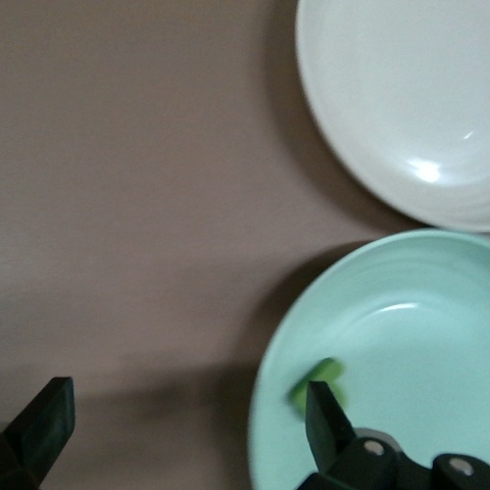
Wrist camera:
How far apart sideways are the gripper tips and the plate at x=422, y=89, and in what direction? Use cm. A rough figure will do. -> right by 14cm
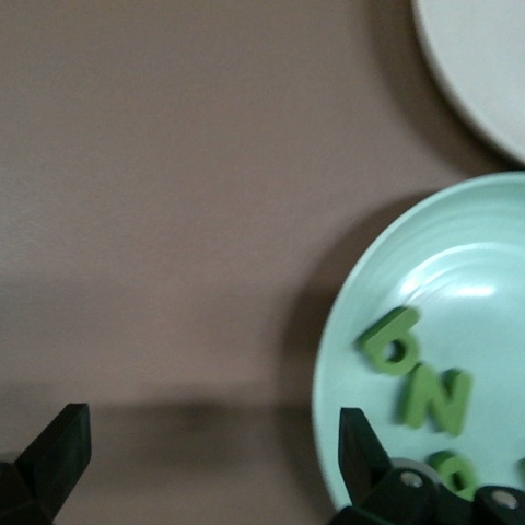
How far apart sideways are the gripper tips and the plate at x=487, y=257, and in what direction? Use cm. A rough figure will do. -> right by 13cm
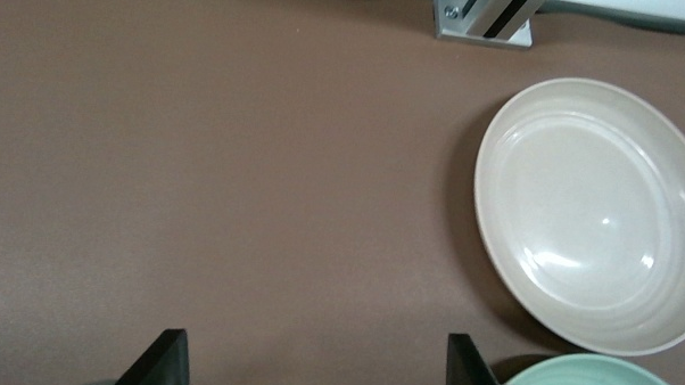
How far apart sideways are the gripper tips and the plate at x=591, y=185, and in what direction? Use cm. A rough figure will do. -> right by 20cm
